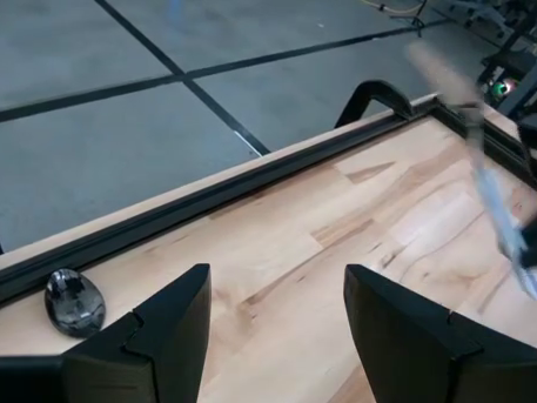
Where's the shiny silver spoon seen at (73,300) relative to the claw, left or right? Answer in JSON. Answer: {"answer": "left"}
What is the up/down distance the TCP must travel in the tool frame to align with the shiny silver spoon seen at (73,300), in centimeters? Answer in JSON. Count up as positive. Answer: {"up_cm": -9.5}
